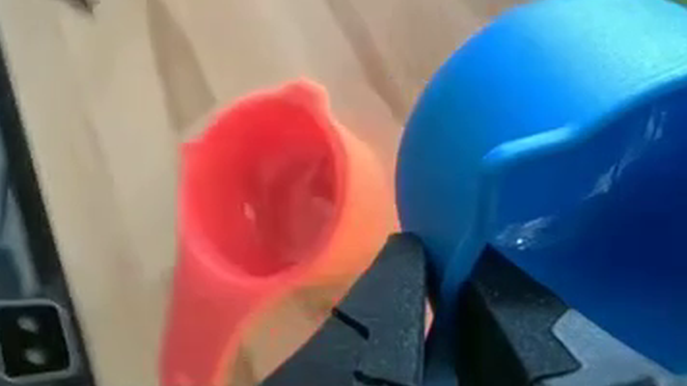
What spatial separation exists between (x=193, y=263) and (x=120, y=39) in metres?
0.191

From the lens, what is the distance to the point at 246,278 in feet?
0.872

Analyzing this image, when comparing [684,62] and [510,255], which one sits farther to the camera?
[510,255]

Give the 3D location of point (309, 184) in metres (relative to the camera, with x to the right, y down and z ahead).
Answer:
(-0.016, -0.005, 0.312)

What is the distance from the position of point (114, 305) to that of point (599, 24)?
0.326 meters

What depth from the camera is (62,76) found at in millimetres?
411

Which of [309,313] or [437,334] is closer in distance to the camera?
[437,334]

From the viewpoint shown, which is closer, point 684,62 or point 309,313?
point 684,62

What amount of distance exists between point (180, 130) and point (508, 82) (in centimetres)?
29.3

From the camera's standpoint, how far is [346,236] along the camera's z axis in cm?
26.1

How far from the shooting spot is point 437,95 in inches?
4.29

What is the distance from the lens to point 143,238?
0.361 metres

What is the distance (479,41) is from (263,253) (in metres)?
0.205

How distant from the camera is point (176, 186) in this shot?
1.173ft

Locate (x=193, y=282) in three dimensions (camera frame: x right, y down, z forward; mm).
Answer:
(-64, 38, 276)

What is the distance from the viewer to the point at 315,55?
333 mm

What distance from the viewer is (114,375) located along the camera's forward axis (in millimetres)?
354
